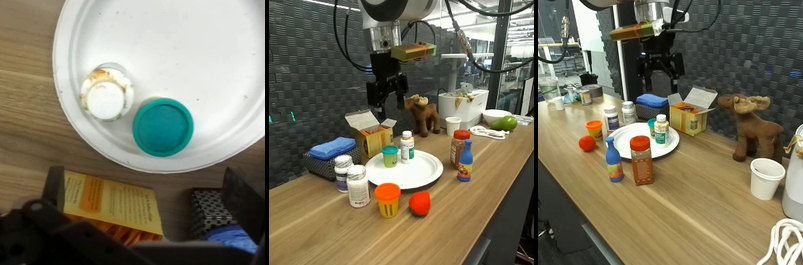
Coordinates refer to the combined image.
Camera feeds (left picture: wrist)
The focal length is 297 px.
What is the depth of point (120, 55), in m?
0.29
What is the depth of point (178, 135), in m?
0.26
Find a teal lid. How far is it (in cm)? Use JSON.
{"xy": [163, 127], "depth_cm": 25.7}
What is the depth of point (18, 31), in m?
0.29
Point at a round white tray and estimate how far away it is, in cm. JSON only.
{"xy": [192, 37], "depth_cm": 27.7}
